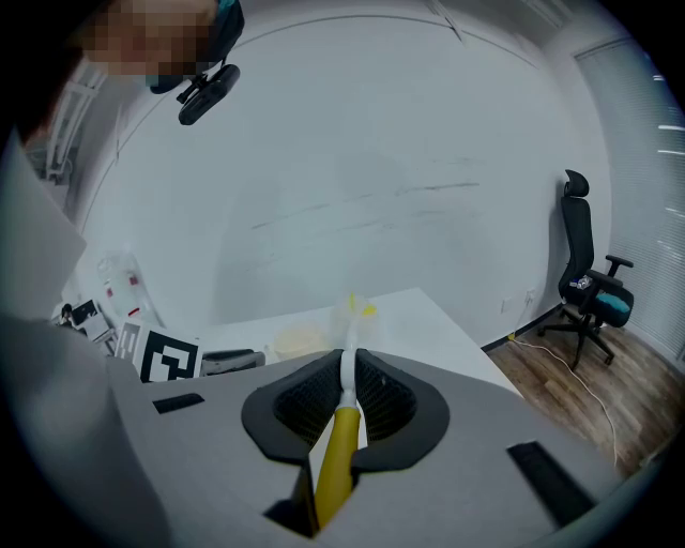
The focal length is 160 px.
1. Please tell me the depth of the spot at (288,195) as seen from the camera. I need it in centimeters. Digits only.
57.9
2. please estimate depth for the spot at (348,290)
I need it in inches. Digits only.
27.9
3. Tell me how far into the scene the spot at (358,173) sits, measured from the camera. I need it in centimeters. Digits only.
56.1
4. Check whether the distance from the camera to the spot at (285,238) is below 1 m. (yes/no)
Yes
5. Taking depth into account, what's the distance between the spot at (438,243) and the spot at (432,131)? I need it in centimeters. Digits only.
48.6
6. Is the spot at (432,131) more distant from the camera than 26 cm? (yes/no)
Yes
